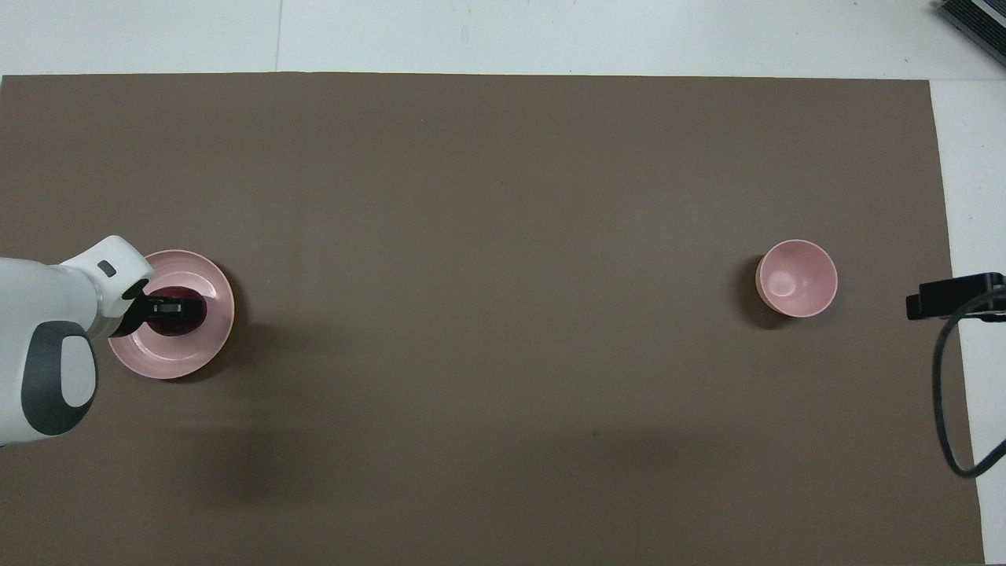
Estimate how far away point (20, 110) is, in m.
0.924
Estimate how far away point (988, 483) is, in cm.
84.5
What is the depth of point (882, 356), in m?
0.863
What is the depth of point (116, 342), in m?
0.838
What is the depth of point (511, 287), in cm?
88.0
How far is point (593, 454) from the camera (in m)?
0.848
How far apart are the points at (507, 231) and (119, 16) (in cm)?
78.1
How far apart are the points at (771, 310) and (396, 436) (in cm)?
63.5
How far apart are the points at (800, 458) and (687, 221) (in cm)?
41.6
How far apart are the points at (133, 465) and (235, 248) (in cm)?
36.2
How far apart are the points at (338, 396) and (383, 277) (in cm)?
20.1
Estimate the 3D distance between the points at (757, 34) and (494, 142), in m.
0.505
